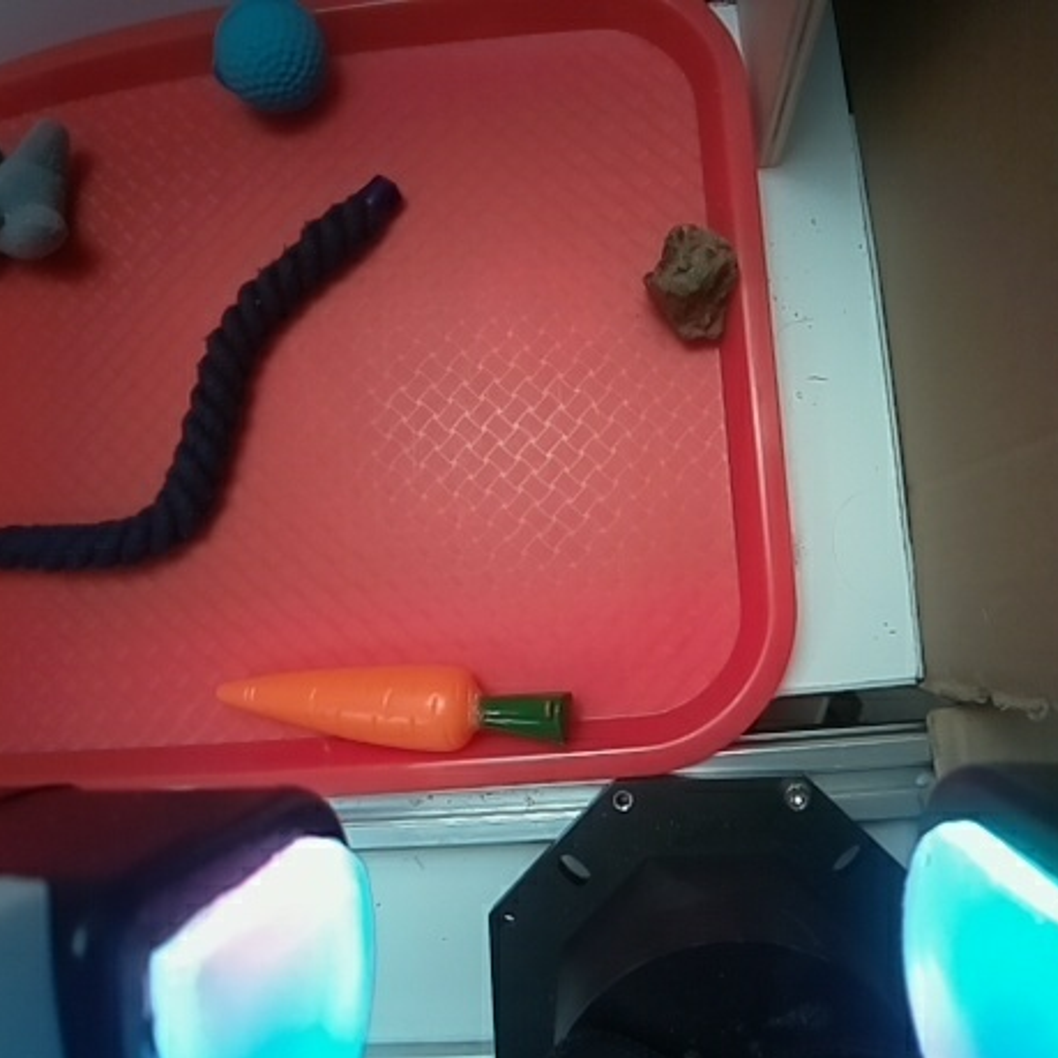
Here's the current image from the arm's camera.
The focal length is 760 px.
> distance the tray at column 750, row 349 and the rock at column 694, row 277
roughly 32mm
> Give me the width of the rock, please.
roughly 28mm
